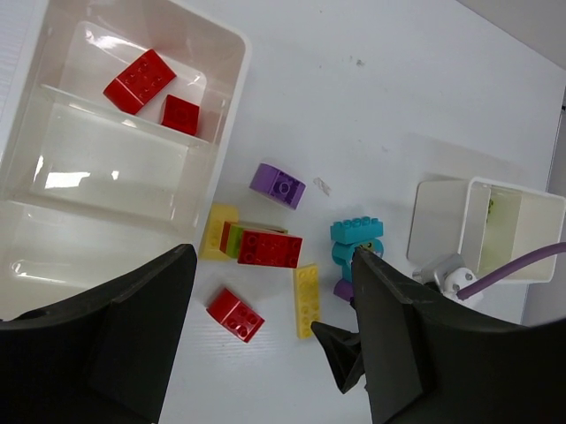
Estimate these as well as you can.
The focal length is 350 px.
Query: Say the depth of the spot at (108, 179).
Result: Approx. 32.4cm
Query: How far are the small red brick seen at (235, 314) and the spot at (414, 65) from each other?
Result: Approx. 41.8cm
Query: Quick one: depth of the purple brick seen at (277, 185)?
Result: Approx. 39.3cm
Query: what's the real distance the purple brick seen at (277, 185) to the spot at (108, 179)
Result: Approx. 17.2cm
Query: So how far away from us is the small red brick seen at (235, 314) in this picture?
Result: Approx. 36.7cm
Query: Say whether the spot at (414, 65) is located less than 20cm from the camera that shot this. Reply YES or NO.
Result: NO
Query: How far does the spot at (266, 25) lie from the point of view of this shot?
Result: Approx. 38.3cm
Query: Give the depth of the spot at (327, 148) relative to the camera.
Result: Approx. 44.1cm
